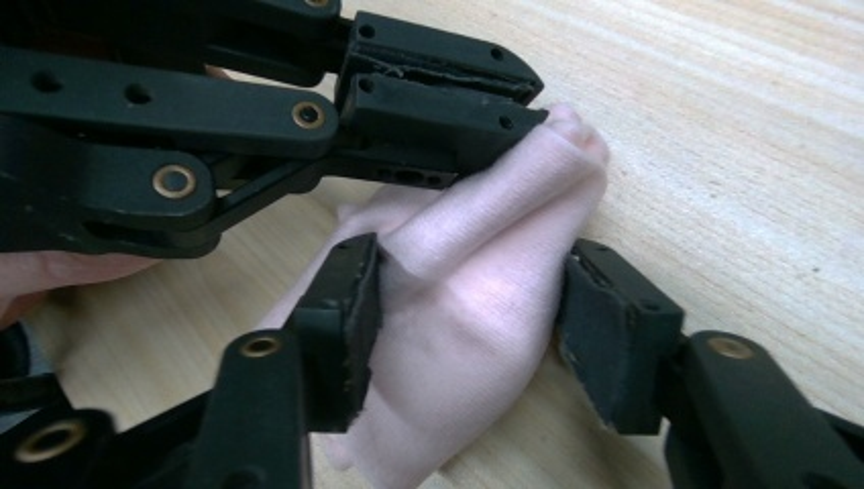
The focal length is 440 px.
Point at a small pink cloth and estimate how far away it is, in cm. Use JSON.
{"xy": [477, 239], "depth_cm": 8.2}
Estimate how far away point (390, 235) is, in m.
0.09
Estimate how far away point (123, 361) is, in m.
0.15
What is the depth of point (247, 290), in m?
0.14
